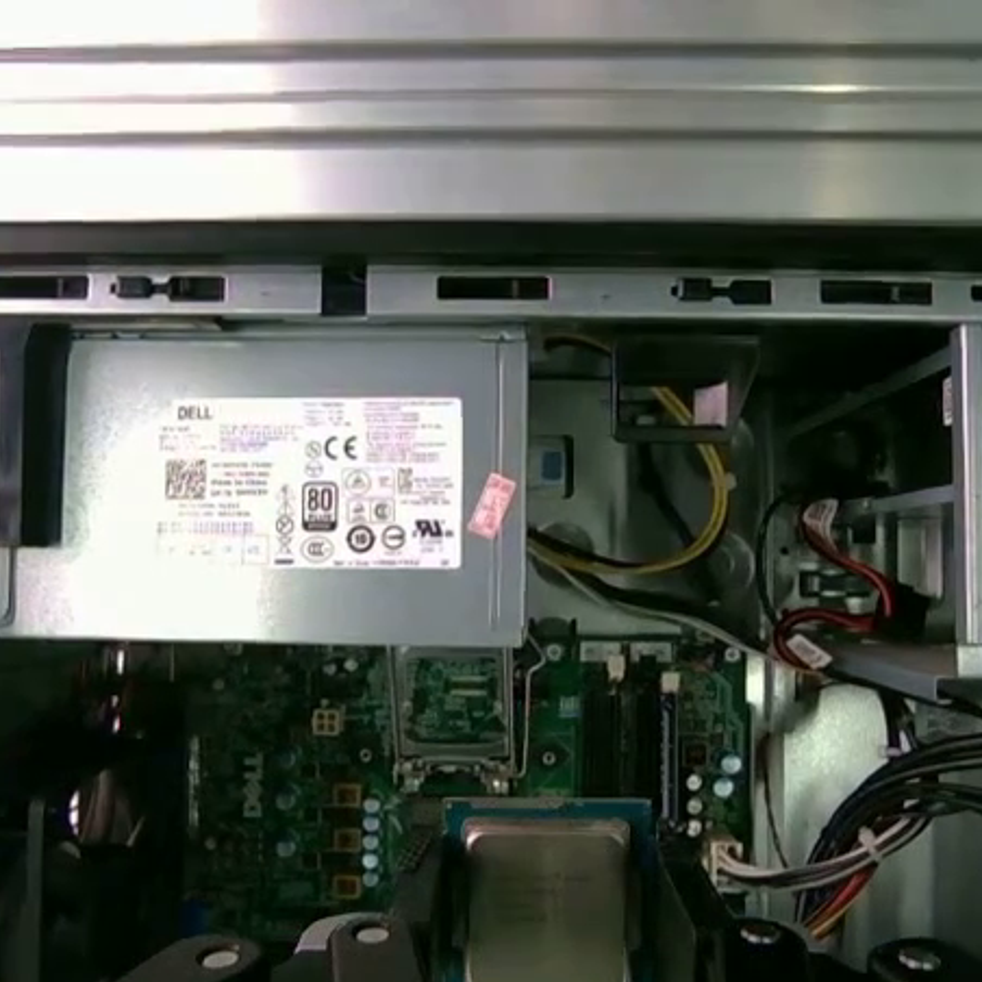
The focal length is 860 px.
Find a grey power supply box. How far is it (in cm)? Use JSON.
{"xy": [298, 487], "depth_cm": 21.4}
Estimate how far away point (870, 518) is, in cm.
28.2
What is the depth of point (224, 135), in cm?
20.1
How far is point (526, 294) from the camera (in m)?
0.207
